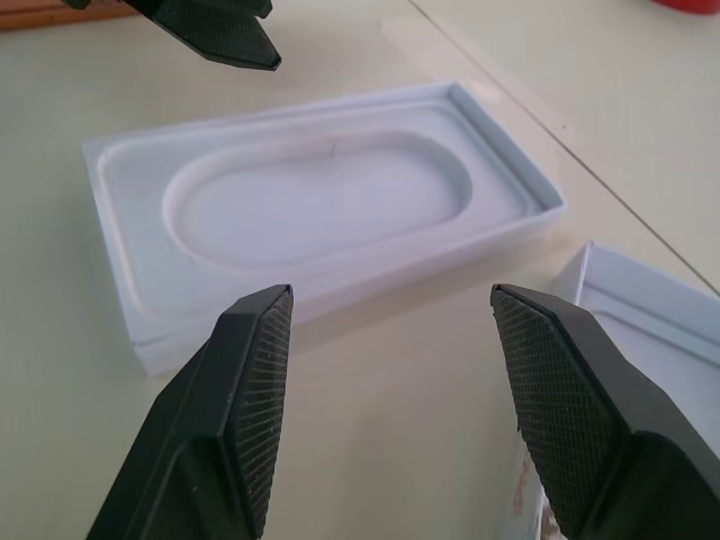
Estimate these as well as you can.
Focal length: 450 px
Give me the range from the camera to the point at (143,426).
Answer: around 0.061 metres
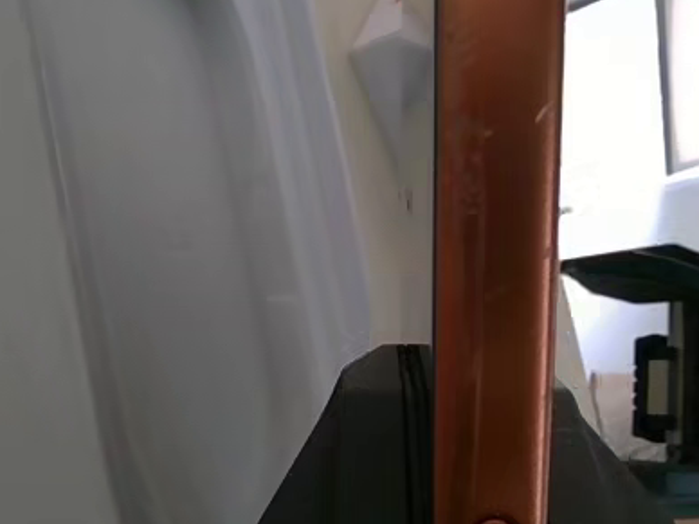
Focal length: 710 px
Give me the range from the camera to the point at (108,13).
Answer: around 0.143 metres
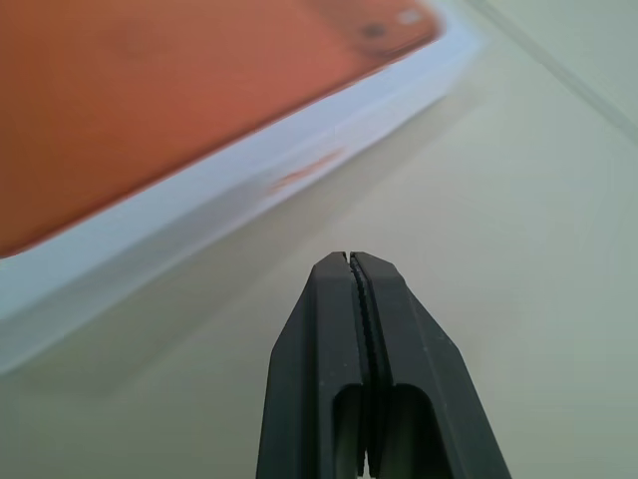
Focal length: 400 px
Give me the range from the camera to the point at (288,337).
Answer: around 0.068 metres
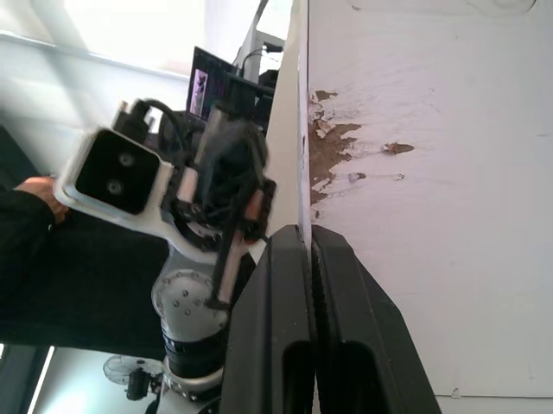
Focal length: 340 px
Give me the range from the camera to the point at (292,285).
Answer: around 0.068 metres
